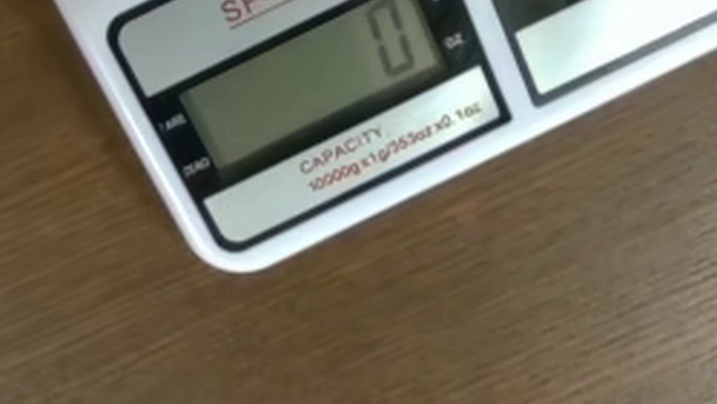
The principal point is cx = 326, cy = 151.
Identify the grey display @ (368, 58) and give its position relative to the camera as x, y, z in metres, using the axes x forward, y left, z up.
(0.191, -0.009, 0.019)
